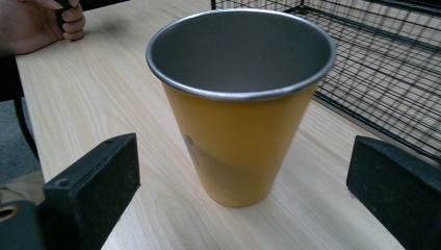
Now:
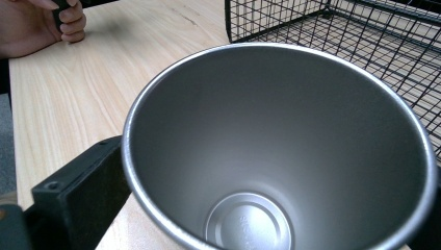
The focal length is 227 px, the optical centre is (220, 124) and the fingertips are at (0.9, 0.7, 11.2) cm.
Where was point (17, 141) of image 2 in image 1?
[34, 123]
